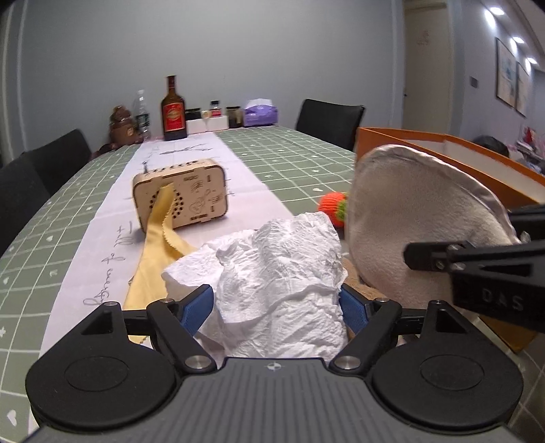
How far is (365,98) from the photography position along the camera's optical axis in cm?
125.4

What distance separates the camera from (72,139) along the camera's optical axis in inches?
25.63

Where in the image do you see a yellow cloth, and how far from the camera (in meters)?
(157, 256), 0.244 meters

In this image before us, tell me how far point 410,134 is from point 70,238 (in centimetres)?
52.8

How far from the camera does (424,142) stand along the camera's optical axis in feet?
1.13

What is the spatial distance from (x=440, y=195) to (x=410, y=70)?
2.97 m

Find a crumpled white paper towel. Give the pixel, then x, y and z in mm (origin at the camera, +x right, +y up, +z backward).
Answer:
(279, 266), at (3, -21, -136)

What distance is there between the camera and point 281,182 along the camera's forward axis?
0.44m

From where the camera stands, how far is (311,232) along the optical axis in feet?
0.53

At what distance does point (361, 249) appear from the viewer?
0.660 ft

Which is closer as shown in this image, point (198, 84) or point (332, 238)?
point (332, 238)

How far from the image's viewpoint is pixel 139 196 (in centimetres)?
25.7

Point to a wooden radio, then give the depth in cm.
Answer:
(181,198), 28.7 cm

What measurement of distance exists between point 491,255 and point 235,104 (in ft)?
3.76

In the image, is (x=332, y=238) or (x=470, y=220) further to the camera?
(x=332, y=238)

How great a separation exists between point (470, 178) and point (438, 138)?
1.067 ft

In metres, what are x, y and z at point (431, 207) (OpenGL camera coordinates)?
(0.100, 0.013, -0.139)

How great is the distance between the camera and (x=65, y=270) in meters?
0.22

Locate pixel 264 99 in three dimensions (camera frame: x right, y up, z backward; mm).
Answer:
(-42, 595, -1074)

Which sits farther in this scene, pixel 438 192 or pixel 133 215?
pixel 133 215
